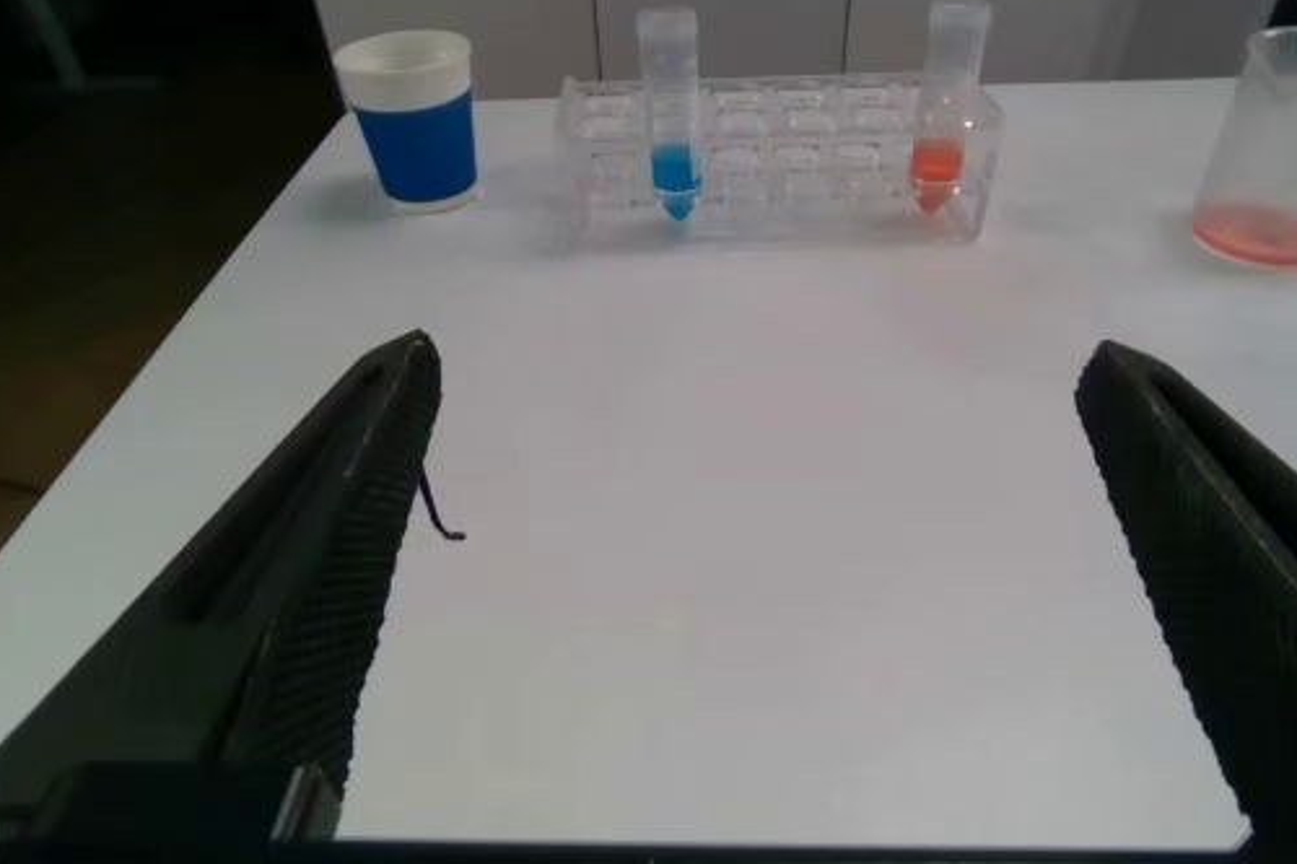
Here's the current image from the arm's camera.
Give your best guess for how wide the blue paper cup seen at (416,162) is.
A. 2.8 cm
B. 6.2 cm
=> B
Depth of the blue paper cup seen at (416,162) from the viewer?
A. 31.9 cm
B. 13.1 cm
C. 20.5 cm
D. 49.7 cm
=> D
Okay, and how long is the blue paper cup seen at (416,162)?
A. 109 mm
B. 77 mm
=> A
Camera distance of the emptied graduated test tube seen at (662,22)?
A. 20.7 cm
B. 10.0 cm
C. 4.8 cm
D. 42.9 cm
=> D
